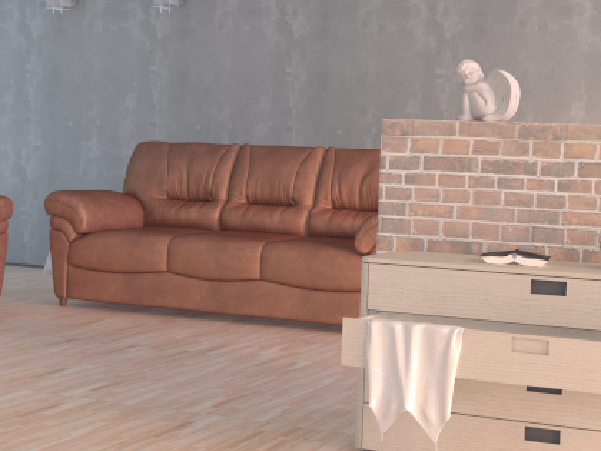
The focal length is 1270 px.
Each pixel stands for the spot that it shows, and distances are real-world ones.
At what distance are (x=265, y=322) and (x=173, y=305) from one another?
509mm

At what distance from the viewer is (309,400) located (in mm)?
4803

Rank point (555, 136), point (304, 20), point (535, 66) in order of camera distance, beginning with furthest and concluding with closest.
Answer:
point (304, 20)
point (535, 66)
point (555, 136)

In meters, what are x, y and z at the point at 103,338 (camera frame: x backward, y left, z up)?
(-6.10, 0.94, -0.54)

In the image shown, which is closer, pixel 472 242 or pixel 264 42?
pixel 472 242

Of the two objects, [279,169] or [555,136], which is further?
[279,169]

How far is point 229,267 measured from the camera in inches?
266

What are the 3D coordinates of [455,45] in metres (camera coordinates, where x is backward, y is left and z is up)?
(-8.03, -0.99, 1.15)

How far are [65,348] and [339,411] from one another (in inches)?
65.8

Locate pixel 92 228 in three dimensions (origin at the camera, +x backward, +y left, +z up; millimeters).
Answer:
(-7181, 1179, -15)

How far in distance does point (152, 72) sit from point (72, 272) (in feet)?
7.26

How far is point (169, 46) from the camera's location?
8842 mm

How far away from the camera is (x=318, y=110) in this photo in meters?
8.42

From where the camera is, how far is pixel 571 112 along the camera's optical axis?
7.76m

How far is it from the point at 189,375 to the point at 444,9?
3.73m

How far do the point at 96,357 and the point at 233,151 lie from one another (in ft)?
7.77

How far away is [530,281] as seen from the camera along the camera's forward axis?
3743mm

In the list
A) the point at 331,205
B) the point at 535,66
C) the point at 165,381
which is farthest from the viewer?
the point at 535,66

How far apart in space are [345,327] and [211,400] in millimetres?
1137

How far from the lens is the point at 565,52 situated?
776cm

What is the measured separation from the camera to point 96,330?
637cm

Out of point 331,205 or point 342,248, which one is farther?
point 331,205

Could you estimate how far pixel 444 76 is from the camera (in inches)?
318
